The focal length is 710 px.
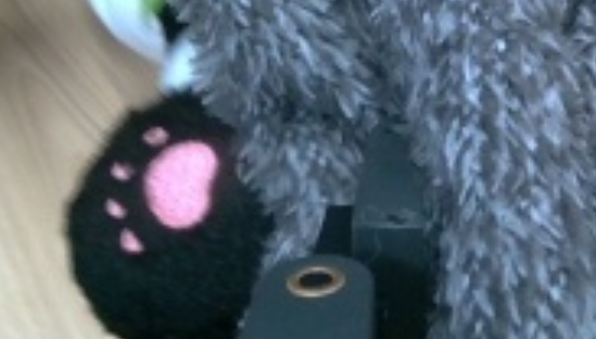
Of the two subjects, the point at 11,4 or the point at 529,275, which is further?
the point at 11,4

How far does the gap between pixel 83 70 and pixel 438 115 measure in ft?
0.820

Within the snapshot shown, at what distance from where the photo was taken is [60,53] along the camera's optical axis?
12.56 inches

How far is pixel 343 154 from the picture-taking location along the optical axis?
0.100 meters

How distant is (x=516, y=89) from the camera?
78 mm

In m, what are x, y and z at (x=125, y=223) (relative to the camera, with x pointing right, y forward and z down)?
(-0.031, 0.141, 0.010)

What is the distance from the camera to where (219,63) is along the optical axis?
10.4 centimetres

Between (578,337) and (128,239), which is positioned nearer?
(578,337)

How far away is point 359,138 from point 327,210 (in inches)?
0.58

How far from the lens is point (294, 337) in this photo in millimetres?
64

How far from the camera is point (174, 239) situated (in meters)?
0.125

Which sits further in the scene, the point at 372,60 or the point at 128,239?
the point at 128,239

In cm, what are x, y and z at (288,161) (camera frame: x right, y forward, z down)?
(-0.1, 10.4, -0.1)

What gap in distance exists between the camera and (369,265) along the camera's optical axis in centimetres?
7.7

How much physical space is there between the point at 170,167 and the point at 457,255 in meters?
0.069

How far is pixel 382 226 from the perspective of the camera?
0.076 metres

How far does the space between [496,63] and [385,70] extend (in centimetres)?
1.8

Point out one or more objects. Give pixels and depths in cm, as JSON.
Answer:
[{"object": "grey scarf", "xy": [473, 63], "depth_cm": 8.1}]
